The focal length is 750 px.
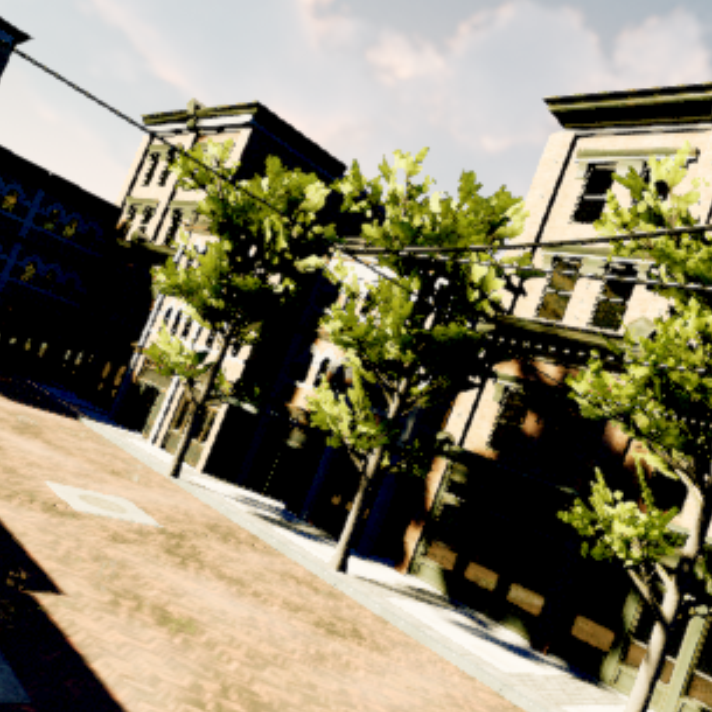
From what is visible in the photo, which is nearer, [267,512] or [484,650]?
[484,650]

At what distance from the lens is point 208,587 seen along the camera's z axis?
44.0 ft

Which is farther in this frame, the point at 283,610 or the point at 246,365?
the point at 246,365

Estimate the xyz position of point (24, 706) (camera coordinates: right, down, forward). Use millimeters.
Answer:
(-3119, 3334, 7212)

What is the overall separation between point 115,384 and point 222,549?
20.1 metres

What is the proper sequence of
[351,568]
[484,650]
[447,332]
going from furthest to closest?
[351,568]
[447,332]
[484,650]

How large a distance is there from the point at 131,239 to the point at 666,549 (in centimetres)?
3106

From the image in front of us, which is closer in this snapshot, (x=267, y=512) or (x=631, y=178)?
(x=631, y=178)

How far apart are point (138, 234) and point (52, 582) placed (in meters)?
27.9

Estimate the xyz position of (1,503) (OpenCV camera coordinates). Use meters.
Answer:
(-6.39, 2.70, 13.97)

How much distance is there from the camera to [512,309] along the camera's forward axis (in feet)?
71.6

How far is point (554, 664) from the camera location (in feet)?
54.9

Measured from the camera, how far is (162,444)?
29.1 meters

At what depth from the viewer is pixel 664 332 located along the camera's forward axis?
39.0 ft

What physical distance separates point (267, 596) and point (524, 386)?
9.81m

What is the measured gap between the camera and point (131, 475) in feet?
71.9

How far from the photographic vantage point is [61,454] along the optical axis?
21127 mm

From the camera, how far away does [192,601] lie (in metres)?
12.3

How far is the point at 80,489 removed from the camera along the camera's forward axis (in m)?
17.5

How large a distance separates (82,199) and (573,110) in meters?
26.5

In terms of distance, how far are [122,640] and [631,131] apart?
60.7 ft

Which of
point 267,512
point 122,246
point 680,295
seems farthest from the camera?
point 122,246

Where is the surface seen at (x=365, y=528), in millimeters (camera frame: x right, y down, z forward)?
(339, 5173, 22101)
